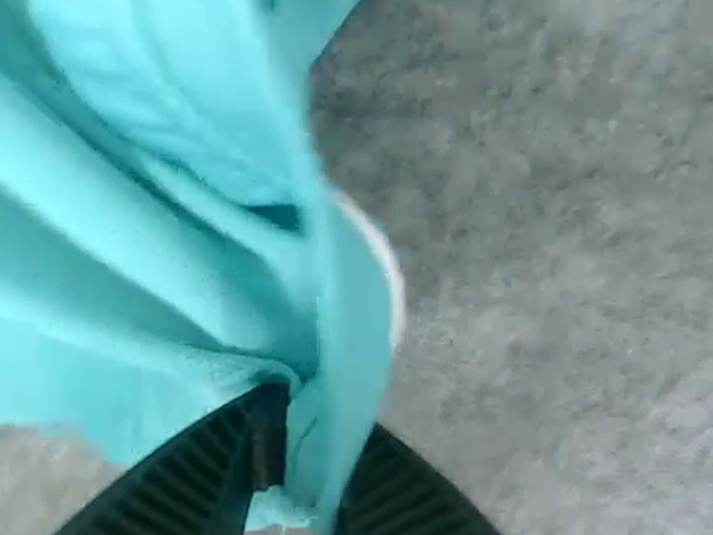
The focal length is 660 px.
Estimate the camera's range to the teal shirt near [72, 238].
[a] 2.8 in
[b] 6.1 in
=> [b] 6.1 in
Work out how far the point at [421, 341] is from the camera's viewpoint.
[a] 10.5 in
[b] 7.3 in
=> [b] 7.3 in
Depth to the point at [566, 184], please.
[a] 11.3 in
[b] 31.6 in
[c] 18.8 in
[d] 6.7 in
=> [d] 6.7 in
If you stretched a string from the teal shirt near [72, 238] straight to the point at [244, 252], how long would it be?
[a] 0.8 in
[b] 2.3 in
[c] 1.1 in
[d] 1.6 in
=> [d] 1.6 in
